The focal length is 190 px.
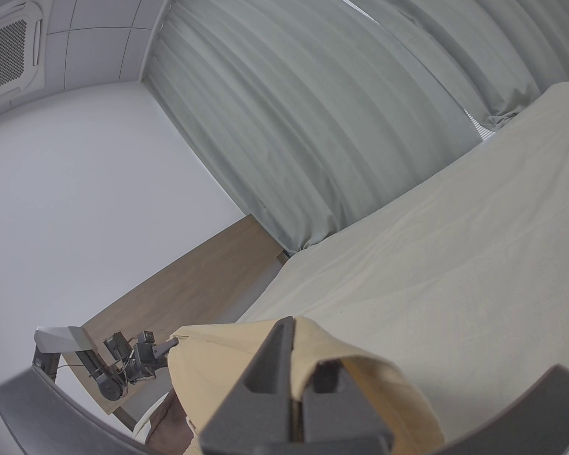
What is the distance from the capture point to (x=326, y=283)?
0.67 m

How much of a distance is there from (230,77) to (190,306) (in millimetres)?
1431

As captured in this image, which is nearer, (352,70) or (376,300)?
(376,300)

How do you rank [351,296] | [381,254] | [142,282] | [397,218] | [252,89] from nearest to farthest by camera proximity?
[351,296] → [381,254] → [397,218] → [142,282] → [252,89]

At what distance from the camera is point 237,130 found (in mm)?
1222

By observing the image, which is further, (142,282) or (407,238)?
(142,282)

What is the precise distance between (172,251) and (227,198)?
62.7cm

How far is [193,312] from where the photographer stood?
0.94m

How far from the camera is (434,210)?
19.73 inches

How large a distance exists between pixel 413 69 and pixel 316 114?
0.54 m

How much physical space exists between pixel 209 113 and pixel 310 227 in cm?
114.9

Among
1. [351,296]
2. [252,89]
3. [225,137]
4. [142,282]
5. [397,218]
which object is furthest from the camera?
[225,137]

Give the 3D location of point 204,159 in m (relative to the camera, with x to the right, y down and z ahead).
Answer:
(-0.673, -0.557, 1.472)

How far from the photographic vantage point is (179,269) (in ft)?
3.35

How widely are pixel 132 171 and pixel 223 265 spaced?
973mm

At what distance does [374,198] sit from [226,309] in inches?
41.62

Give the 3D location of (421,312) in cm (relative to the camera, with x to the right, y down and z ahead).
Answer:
(23.4, 14.9, 26.6)

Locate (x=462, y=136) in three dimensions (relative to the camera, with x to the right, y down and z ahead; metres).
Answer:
(0.812, -0.411, 0.603)

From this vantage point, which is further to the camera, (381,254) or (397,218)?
(397,218)

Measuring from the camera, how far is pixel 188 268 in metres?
1.05

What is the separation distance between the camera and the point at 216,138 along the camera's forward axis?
1.33 m

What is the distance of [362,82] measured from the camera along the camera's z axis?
28.46 inches

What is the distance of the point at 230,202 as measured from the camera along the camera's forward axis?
152.8 centimetres
